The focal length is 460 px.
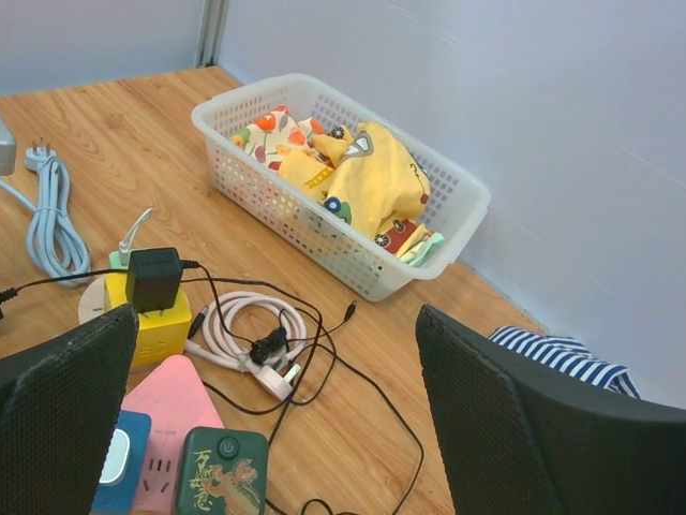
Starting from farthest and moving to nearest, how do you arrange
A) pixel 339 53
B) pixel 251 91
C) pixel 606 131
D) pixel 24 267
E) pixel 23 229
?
pixel 339 53 > pixel 251 91 > pixel 606 131 > pixel 23 229 > pixel 24 267

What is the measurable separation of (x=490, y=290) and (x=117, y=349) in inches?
24.36

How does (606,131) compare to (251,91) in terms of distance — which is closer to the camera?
(606,131)

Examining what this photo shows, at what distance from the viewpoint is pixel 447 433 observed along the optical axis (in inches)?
4.79

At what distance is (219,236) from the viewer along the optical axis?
0.556 meters

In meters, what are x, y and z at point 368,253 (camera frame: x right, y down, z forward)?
(0.026, -0.004, 0.502)

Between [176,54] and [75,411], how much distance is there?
2.878ft

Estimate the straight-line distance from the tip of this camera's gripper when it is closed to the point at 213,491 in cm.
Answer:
19.5

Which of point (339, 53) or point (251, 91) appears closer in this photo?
point (251, 91)

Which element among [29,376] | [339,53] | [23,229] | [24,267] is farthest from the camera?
[339,53]

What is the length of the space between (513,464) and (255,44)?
86.4 cm

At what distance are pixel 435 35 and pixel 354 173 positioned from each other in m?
0.244

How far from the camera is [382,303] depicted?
0.582 m

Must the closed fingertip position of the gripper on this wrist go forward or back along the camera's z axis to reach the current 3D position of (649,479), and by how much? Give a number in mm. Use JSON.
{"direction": "back", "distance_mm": 89}

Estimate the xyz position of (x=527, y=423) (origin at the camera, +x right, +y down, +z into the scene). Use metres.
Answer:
(0.031, 0.028, 0.081)

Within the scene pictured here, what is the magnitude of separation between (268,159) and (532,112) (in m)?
0.343

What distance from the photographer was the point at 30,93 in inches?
23.92

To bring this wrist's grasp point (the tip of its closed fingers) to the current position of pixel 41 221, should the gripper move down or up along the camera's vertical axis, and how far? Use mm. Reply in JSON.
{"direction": "up", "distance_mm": 55}

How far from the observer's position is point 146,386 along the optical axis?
353 millimetres

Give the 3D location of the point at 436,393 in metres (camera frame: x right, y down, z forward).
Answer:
(0.025, 0.037, 0.131)

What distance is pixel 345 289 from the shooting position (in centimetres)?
57.6

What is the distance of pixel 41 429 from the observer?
3.44 inches

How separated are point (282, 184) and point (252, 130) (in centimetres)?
17.0

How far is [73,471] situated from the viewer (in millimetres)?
101

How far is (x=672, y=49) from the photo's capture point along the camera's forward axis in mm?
498

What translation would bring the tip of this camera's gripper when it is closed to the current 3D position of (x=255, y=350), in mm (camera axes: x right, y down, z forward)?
(-59, 67, 272)

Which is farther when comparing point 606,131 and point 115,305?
point 606,131
